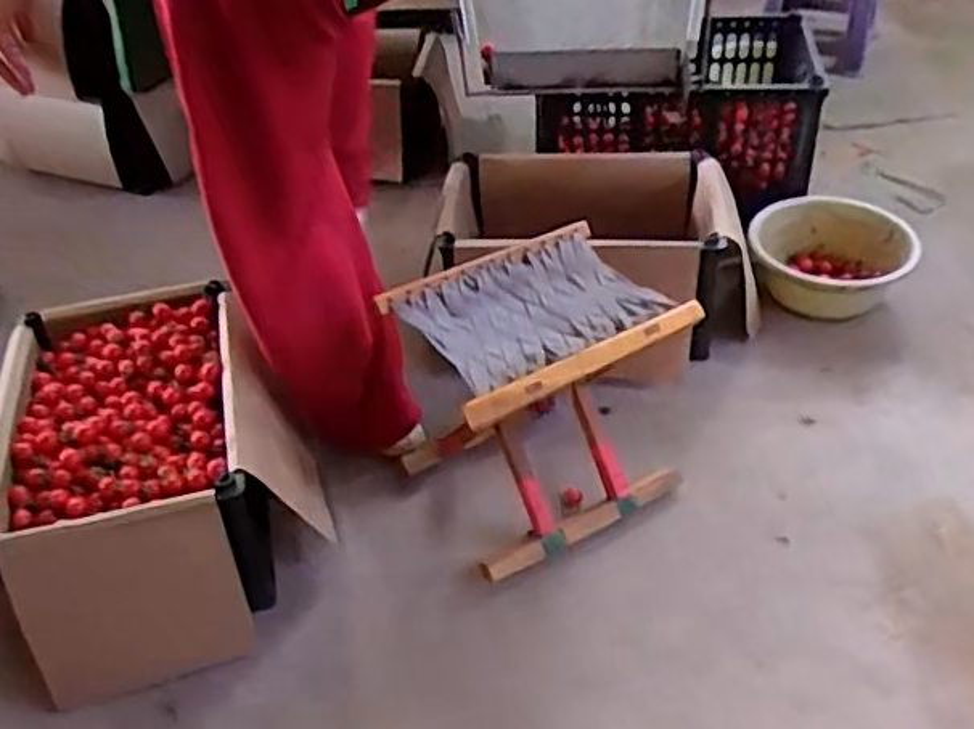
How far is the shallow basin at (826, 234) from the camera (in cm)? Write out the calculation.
Opposite edges: (751, 255), (922, 255)
True span ≈ 28.8 cm
Span in the image = 922 - 751 = 171 px
Focal length ≈ 910 px
Distance = focal length * true span / span in the image = 910 * 28.8 / 171 = 153.3 cm
